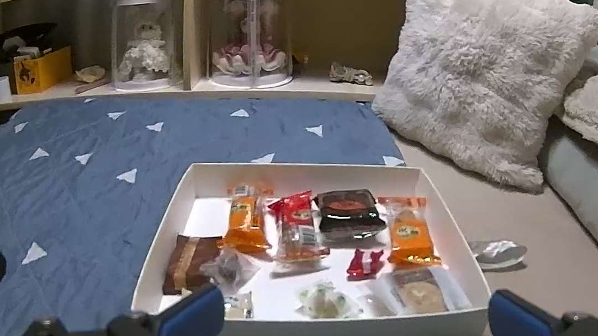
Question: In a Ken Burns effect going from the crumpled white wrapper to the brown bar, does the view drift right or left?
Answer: left

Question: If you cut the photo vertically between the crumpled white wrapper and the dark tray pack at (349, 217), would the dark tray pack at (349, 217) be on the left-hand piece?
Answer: yes

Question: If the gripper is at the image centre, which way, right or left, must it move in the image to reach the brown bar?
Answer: left

